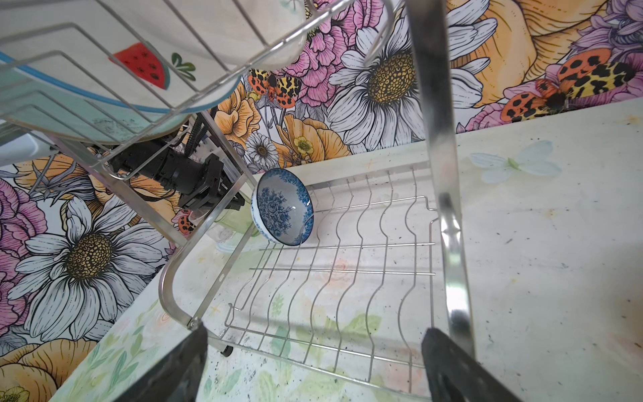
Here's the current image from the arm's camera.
If the dish rack @ (447, 205) were picked up and set down at the blue-and-white bowl @ (282, 205), it would have traveled across the image to the left.
the depth move for the blue-and-white bowl @ (282, 205) to reach the dish rack @ (447, 205), relative to the camera, is closer
